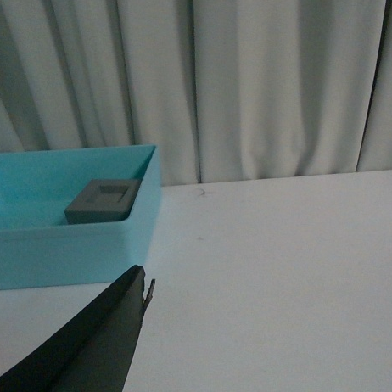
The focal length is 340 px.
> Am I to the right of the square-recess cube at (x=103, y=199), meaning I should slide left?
yep
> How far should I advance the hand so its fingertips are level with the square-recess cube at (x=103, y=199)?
34.4 centimeters
